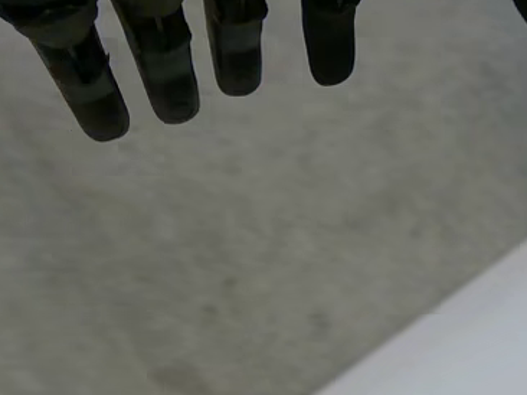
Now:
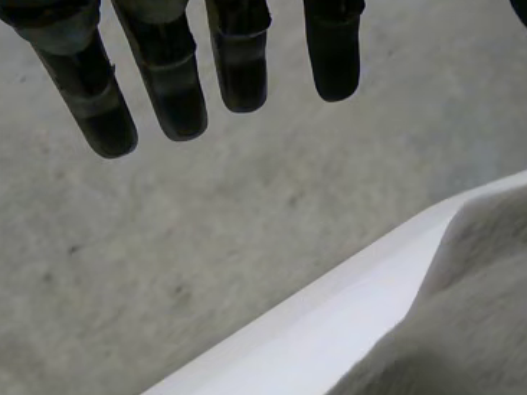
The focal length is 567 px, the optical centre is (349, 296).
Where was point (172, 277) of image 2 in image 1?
[311, 306]
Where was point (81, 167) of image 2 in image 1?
[234, 210]
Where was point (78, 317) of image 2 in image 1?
[235, 344]
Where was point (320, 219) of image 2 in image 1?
[438, 249]
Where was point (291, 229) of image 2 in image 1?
[413, 259]
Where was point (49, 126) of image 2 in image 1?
[208, 173]
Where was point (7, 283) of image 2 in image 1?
[178, 314]
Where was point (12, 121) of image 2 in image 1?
[179, 171]
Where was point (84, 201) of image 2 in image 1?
[237, 239]
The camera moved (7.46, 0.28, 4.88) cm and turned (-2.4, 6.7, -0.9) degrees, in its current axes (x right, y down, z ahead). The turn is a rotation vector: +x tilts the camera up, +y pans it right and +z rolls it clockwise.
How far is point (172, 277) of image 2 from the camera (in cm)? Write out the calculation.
In image 1: (311, 306)
Lens distortion: small
Without the rotation = (311, 306) rotated by (2.4, -6.7, 0.9) degrees = (244, 281)
Shift in x = 244 - 172 = 72 px
Pixels from centre = 244 - 349 = -105 px
Depth = (focal length * move right - pixels from centre * move ahead) / shift = (567 * 7.46 - (-105) * 4.88) / 72 = (4229.82 - (-512.4)) / 72 = 4742.22 / 72 = 65.9 cm
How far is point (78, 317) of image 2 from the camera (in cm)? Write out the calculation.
In image 1: (235, 344)
Lens distortion: small
Without the rotation = (235, 344) rotated by (2.4, -6.7, 0.9) degrees = (164, 319)
Shift in x = 164 - 78 = 86 px
Pixels from centre = 164 - 349 = -185 px
Depth = (focal length * move right - pixels from centre * move ahead) / shift = (567 * 7.46 - (-185) * 4.88) / 86 = (4229.82 - (-902.8)) / 86 = 5132.62 / 86 = 59.7 cm
